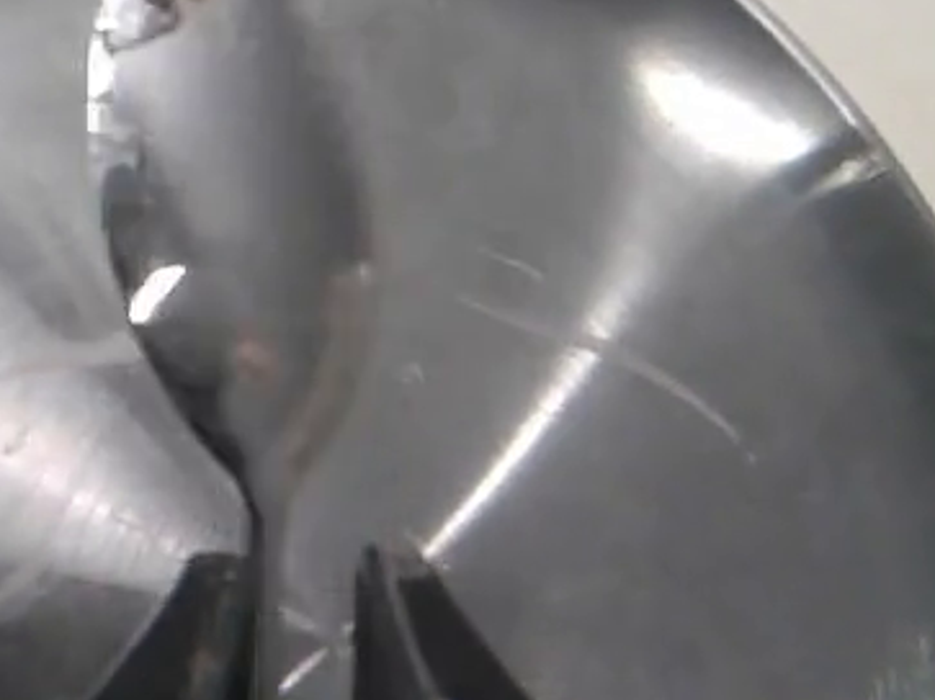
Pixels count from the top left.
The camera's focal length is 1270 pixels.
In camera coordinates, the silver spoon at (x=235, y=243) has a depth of 18.0 cm.
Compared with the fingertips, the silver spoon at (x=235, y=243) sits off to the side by 1.0 cm to the left.
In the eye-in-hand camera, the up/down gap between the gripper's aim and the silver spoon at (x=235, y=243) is 1.8 cm up.
